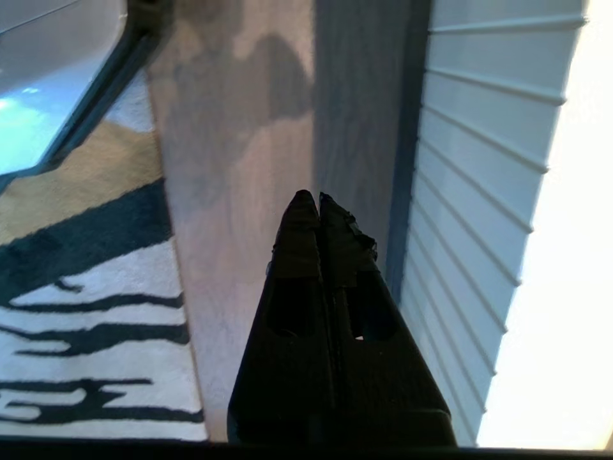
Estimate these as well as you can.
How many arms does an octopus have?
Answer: Eight arms
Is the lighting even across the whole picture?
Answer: No, the far right is very bright while the gripper in the middle is almost black.
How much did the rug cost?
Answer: Can't tell from a photo
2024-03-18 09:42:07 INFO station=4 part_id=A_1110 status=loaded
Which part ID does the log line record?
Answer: The log line records part ID A_1110.
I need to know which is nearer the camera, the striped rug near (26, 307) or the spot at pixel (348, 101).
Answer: The spot at pixel (348, 101).
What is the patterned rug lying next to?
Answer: It is next to a strip of bare, wood-look floor.
